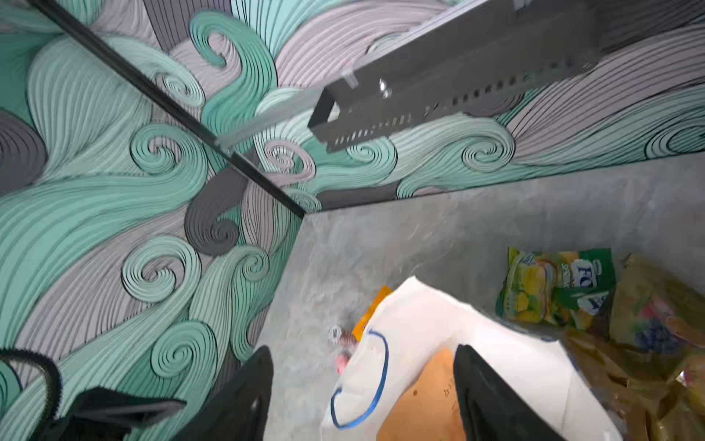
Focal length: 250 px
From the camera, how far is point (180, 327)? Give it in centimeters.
69.6
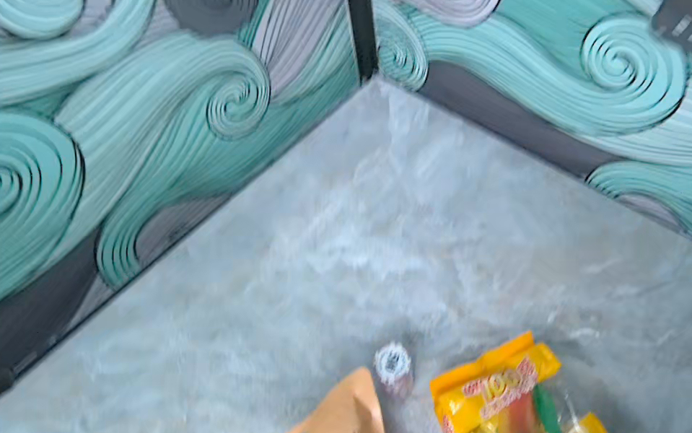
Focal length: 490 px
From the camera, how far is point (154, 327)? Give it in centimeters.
67.8
